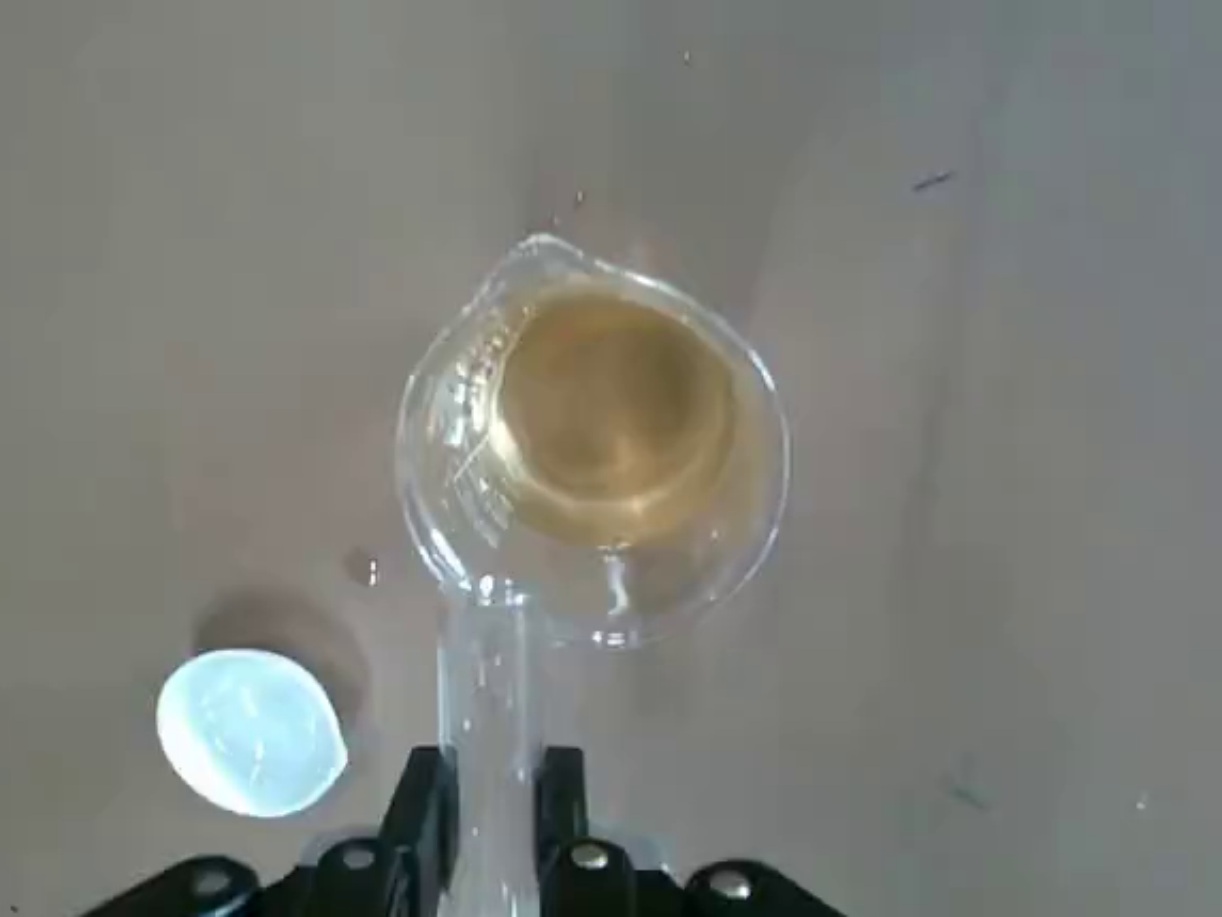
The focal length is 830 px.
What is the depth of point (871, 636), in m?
0.27
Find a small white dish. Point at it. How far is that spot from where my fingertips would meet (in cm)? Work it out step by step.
Where the fingertips would meet: at (499, 792), depth ≈ 15.6 cm
Small white dish: at (248, 730), depth ≈ 29.1 cm
Forward = object depth − fingertip depth = 29.1 − 15.6 = 13.5 cm
Right of the fingertips ≈ -9.6 cm
Down from the fingertips ≈ 2.2 cm
Straight-line distance = √(forward² + right² + down²) = √(13.5² + (-9.6)² + 2.2²) = 16.7 cm
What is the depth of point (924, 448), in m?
0.25
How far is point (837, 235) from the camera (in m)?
0.23
